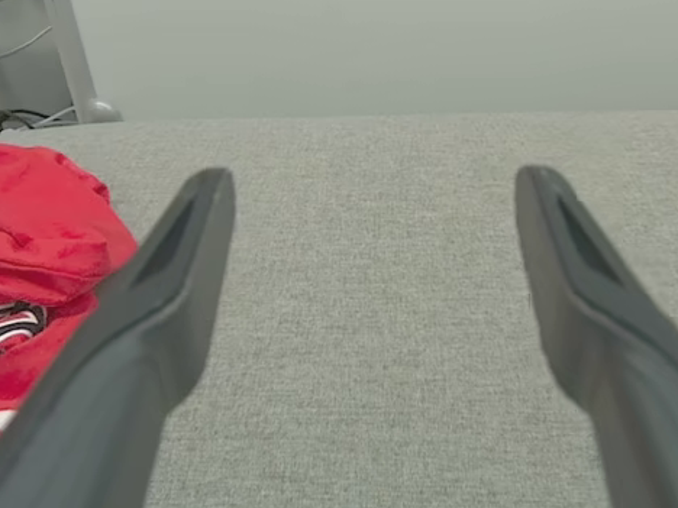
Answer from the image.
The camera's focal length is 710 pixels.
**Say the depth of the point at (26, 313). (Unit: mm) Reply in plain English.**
The point at (26, 313) appears at a camera distance of 283 millimetres.

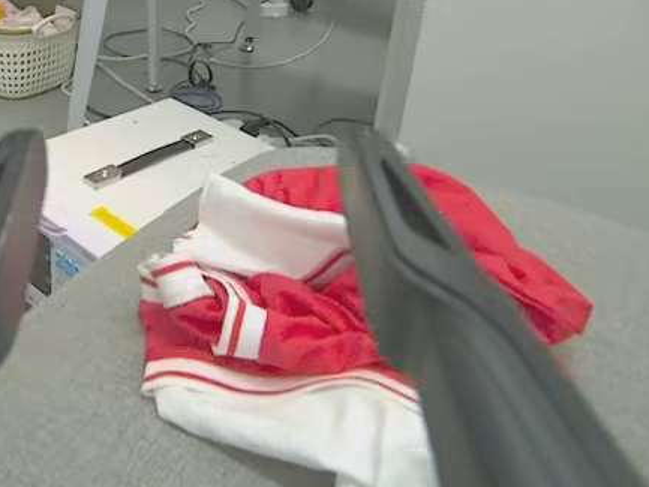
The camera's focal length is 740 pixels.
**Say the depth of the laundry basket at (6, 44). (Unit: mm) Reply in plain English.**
The laundry basket at (6, 44) appears at a camera distance of 1251 millimetres.

